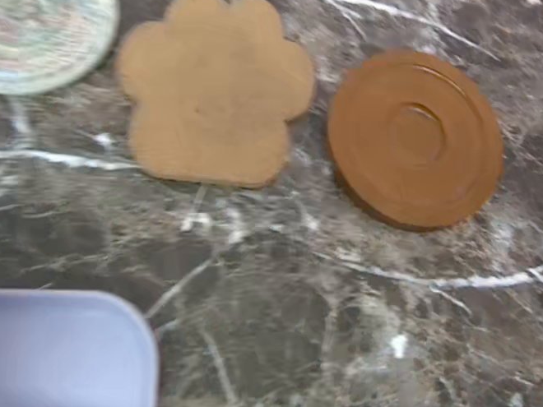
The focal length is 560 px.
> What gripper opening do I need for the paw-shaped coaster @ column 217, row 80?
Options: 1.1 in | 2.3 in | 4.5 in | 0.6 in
4.5 in
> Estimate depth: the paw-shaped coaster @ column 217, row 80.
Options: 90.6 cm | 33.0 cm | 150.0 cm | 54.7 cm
33.0 cm
